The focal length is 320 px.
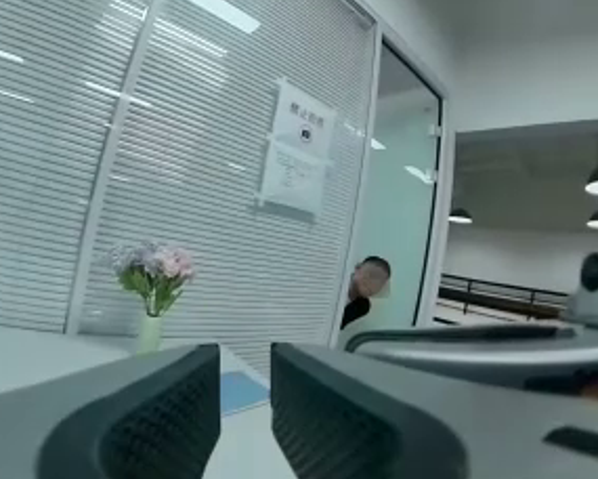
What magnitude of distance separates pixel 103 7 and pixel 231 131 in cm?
56.3

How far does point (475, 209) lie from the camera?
5863 millimetres

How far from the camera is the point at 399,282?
190.5 centimetres

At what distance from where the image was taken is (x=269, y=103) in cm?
107.0

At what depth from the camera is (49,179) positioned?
63.7cm

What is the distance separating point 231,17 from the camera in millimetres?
916

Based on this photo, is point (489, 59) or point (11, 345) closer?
point (11, 345)

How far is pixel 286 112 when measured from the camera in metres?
1.116

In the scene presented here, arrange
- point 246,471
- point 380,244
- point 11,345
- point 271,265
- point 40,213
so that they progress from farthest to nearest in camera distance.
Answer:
point 380,244 → point 271,265 → point 40,213 → point 11,345 → point 246,471

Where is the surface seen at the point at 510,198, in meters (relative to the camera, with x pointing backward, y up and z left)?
(-5.436, 0.633, -3.944)

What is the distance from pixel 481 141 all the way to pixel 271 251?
6.326ft

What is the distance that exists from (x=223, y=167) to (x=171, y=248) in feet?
1.202

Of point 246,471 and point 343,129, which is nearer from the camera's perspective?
point 246,471

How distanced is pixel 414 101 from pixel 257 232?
4.718 ft

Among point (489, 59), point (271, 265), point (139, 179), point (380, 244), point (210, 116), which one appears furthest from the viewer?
point (489, 59)

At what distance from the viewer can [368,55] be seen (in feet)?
4.727

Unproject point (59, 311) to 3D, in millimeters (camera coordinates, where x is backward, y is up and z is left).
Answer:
(-705, -221, 631)

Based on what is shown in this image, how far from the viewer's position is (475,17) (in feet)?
6.861

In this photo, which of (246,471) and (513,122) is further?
(513,122)

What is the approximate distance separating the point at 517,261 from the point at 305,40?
581.1 centimetres

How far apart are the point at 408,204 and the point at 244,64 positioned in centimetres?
128.9

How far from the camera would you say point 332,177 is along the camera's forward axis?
1.337 metres

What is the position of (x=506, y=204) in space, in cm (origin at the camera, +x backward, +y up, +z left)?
(-548.3, 52.5, -387.2)
